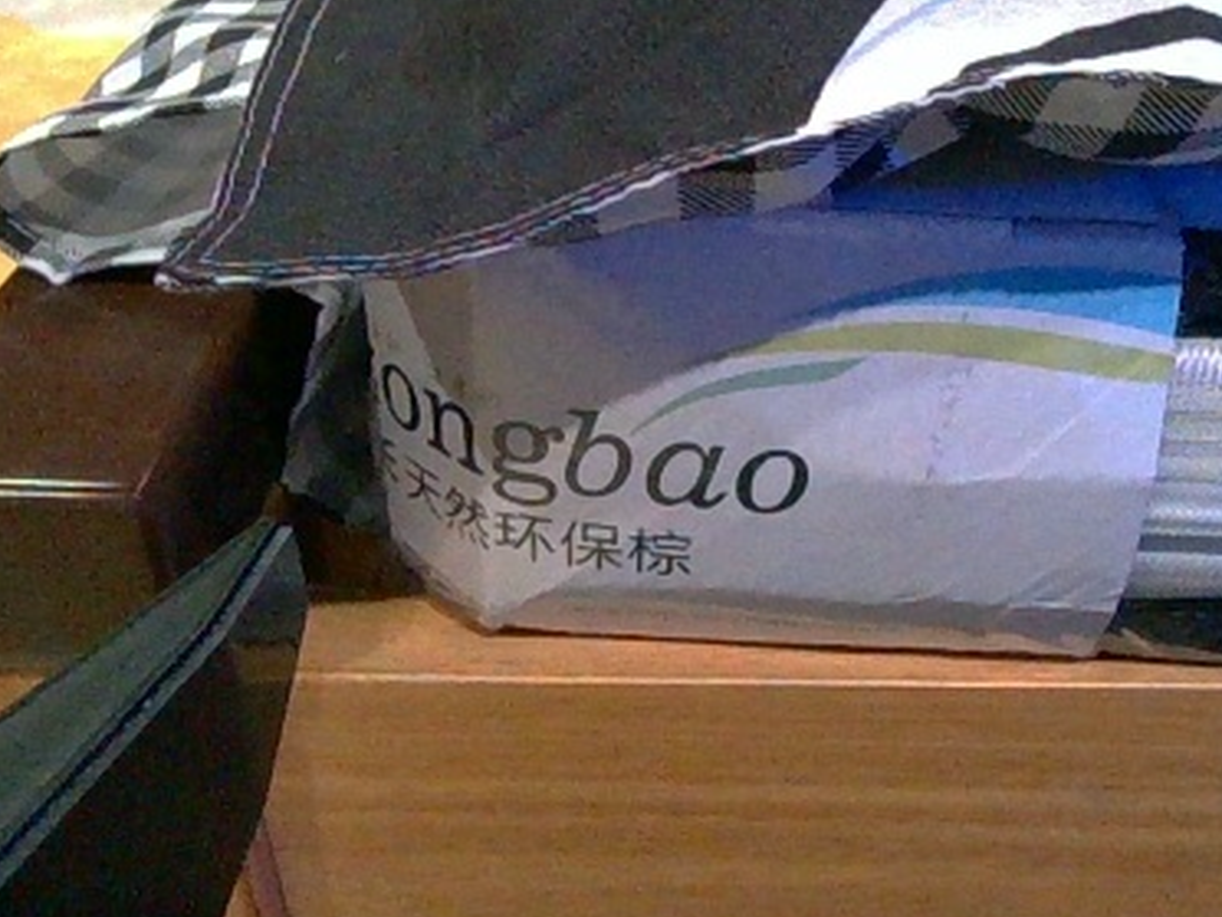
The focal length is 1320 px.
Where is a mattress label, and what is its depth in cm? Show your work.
Position in the image: (737, 451)
Edges: (374, 410), (1162, 440)
Size in pixels = sqrt((1162 - 374)^2 + (440 - 410)^2) = 789 px
Actual size: about 12.0 cm
Depth = focal length * actual size / size in pixels = 1320 * 12.0 / 789 = 20.1 cm
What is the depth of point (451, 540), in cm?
20.9
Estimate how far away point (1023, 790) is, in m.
0.221
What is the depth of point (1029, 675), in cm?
21.0
